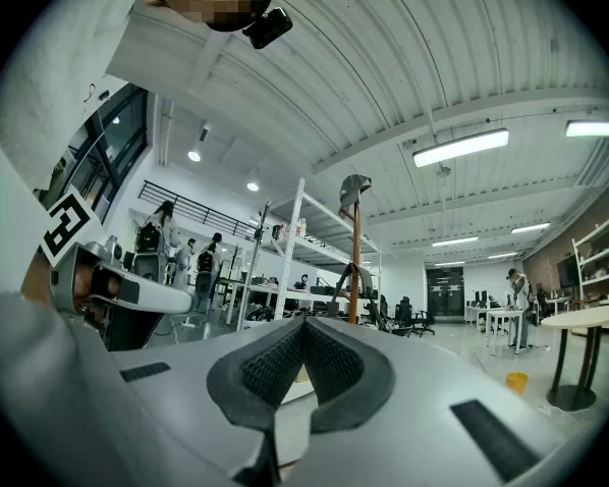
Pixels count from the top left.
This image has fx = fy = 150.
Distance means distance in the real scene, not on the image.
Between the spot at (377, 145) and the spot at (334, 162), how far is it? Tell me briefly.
The distance is about 0.62 meters.
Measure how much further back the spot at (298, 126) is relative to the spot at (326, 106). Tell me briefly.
I'd say 0.29 meters.
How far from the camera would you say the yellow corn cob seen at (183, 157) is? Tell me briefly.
I can't see the yellow corn cob here.
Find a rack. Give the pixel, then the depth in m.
(354, 253), 0.70 meters
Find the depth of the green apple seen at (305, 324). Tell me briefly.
I can't find the green apple in this picture.
